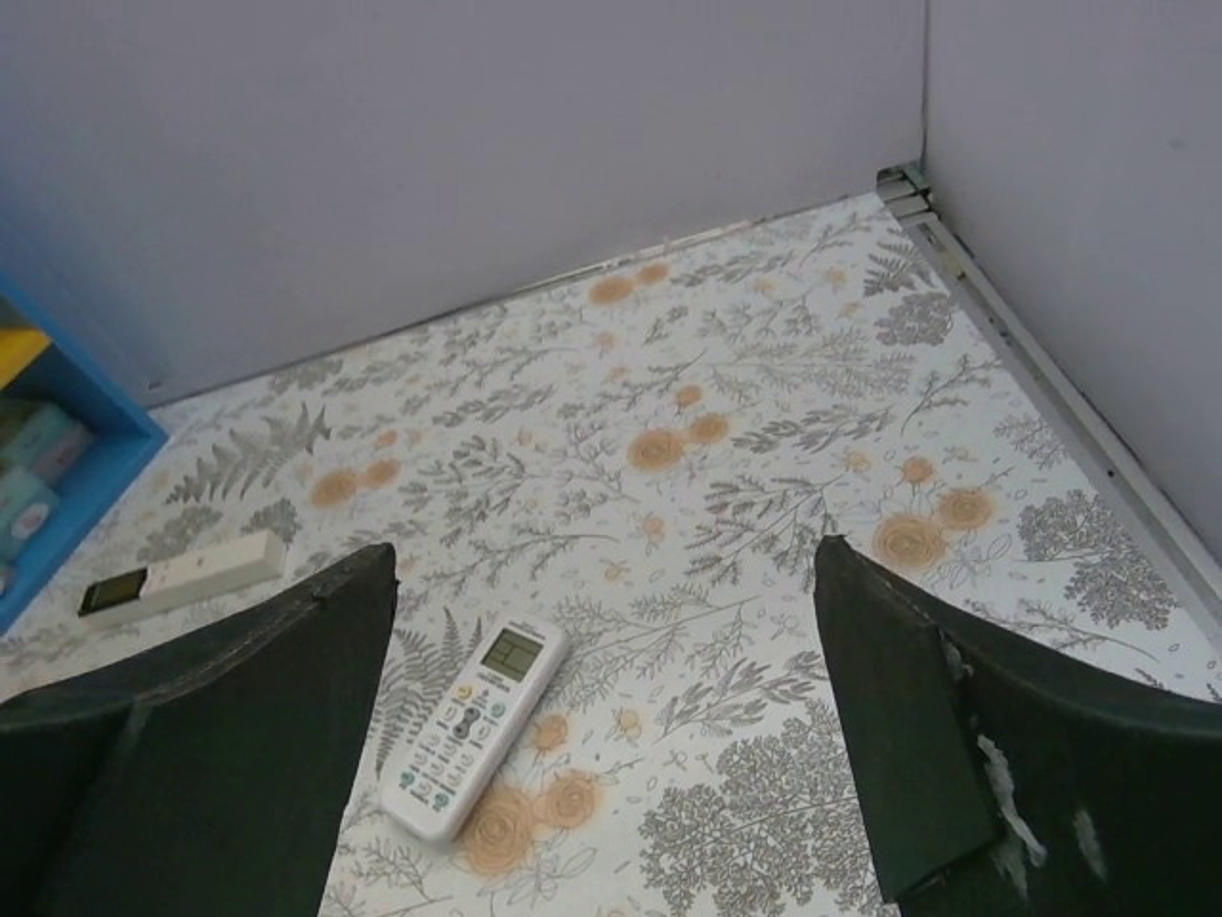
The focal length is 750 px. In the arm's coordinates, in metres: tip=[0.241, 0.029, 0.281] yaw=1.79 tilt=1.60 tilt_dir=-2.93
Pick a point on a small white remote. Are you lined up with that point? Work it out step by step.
Small white remote: at (440, 772)
Spot straight below the gripper: (761, 885)
Offset right in the image ≈ -0.160 m
Offset up in the image ≈ 0.057 m
Image right, in the arm's axes = (cos(yaw), sin(yaw)) = (cos(1.79), sin(1.79)) = (-0.217, 0.976)
Image up, in the arm's axes = (-sin(yaw), cos(yaw)) = (-0.976, -0.217)
Move = offset right * image right + offset up * image up = -0.160 * (-0.217, 0.976) + 0.057 * (-0.976, -0.217) = (-0.021, -0.169) m
Goal = tip + move = (0.241, 0.029) + (-0.021, -0.169) = (0.220, -0.140) m
Distance to move = sqrt((-0.021)^2 + (-0.169)^2) = 0.170 m
Lined up (within 0.02 m)? 0.170 >= 0.02, so no
